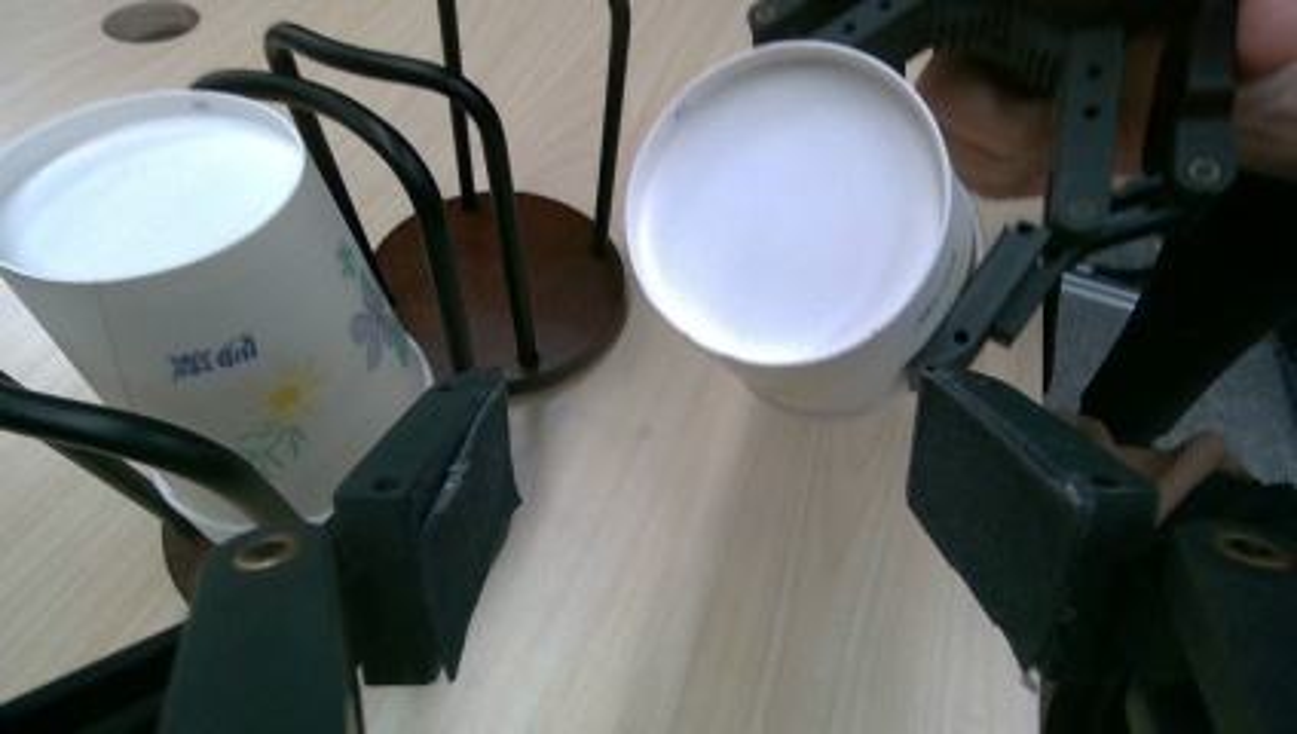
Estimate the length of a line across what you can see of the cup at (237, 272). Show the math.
True size ≈ 5.5 cm
Endpoints: (96, 387), (329, 199)
Apparent size = √((329 - 96)² + (387 - 199)²) = 299 px
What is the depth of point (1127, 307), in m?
1.199
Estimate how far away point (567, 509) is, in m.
0.232
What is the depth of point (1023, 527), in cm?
7.5
